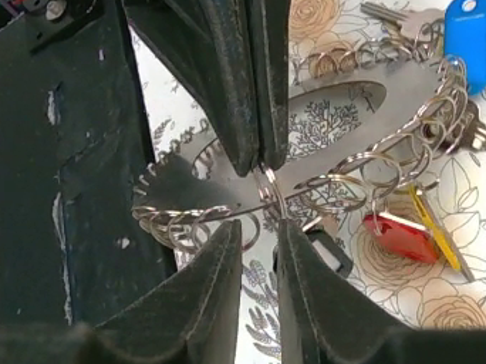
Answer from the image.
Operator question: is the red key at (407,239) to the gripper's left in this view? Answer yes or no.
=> No
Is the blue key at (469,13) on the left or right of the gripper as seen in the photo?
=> Right
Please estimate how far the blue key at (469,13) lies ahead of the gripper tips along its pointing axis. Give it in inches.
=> 4.7 inches
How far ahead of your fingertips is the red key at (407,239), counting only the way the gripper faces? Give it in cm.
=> 3.4 centimeters
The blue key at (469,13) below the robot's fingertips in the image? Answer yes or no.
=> No
